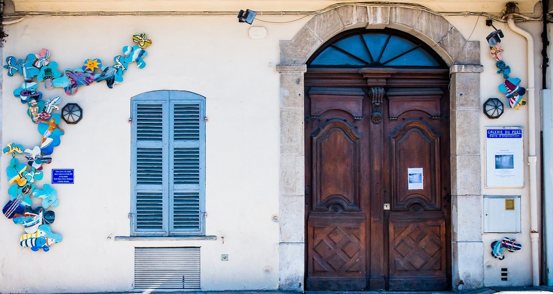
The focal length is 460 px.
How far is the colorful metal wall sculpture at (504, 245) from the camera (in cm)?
562.5
